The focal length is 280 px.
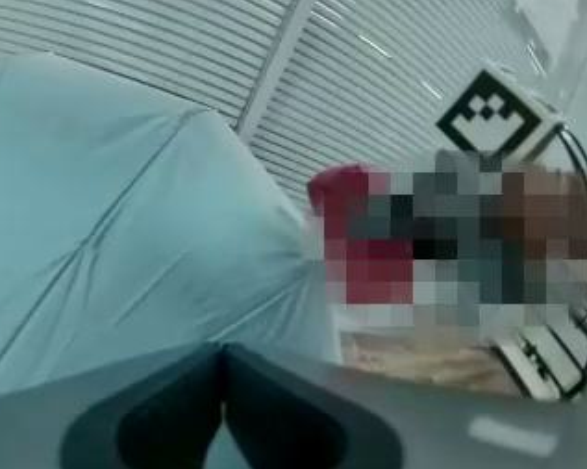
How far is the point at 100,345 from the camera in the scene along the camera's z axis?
0.557ft

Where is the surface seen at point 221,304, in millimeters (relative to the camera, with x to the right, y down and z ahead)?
(-64, 66, 249)

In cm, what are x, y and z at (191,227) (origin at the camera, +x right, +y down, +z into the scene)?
(-9.9, -0.6, 26.3)

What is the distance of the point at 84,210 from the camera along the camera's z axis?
20.0 centimetres

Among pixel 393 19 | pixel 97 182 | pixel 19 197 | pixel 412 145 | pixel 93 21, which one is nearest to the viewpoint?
pixel 19 197

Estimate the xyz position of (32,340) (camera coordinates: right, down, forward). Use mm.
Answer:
(-176, 83, 137)

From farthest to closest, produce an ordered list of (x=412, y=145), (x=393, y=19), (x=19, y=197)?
(x=412, y=145) > (x=393, y=19) > (x=19, y=197)

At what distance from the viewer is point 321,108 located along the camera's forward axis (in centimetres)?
63.4

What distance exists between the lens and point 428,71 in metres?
0.65

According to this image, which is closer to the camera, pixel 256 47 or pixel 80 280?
pixel 80 280

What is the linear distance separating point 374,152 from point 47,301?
77.3 cm

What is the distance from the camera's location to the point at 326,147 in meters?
0.70

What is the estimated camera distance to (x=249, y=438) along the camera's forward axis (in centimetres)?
9.2

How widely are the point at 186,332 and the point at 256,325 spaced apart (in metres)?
0.07

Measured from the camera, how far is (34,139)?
187 mm

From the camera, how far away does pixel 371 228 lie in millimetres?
272

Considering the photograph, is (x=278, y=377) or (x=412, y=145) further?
(x=412, y=145)

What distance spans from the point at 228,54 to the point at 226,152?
279mm

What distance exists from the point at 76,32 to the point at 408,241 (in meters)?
0.67

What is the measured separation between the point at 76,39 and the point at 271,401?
675 millimetres

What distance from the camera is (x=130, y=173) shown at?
248mm

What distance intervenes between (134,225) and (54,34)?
53.2cm
